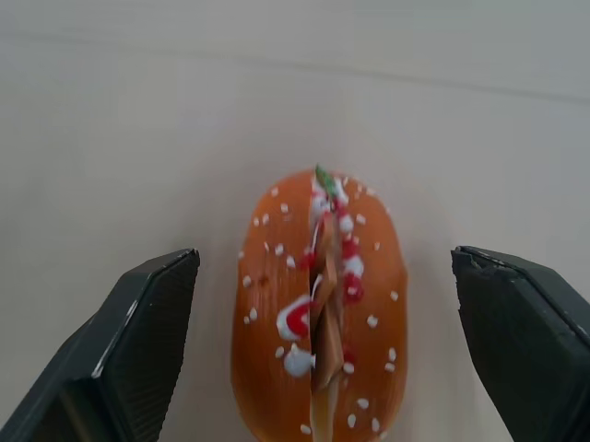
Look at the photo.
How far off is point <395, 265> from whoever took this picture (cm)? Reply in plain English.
The camera is 9.6 cm from point <395, 265>.
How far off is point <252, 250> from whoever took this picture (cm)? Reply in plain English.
The camera is 9.4 cm from point <252, 250>.
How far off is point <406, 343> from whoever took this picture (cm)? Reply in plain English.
The camera is 8.8 cm from point <406, 343>.
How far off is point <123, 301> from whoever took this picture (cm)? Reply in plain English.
The camera is 6.7 cm from point <123, 301>.
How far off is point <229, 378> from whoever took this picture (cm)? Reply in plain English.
The camera is 8.7 cm from point <229, 378>.
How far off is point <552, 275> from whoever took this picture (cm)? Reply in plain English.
The camera is 6.9 cm from point <552, 275>.
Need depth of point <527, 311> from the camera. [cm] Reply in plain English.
I'd estimate 6.4 cm.
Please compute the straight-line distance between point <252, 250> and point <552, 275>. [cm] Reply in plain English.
Approximately 6.6 cm.
